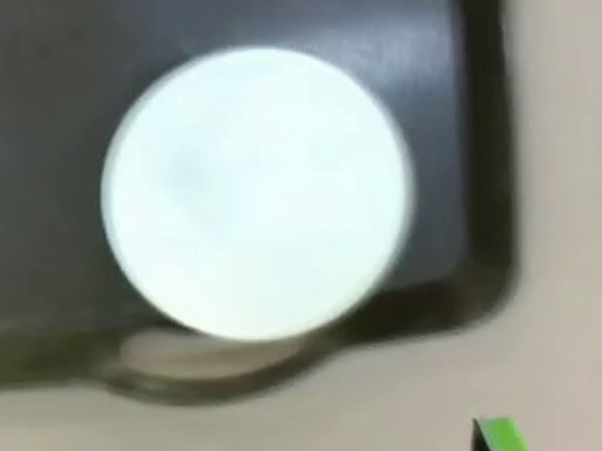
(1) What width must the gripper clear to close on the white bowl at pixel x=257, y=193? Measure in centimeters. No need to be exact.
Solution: 12 centimeters.
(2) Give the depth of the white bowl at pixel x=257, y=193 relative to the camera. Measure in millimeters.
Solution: 259 millimeters.
